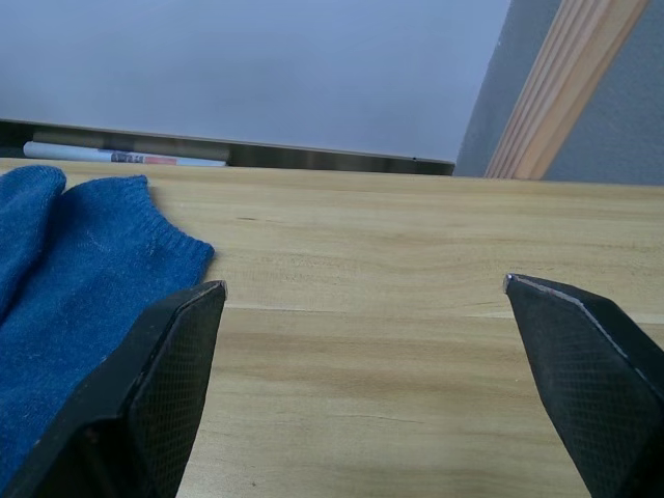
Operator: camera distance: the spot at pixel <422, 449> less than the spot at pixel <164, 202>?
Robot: Yep.
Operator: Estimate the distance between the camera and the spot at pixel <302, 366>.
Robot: About 17.4 cm.
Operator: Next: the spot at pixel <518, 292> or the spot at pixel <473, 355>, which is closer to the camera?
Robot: The spot at pixel <518, 292>.
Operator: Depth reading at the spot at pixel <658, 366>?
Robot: About 6.1 cm.
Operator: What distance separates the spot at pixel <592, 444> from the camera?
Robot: About 7.0 cm.
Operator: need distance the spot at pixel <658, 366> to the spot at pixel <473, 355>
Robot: About 12.5 cm.
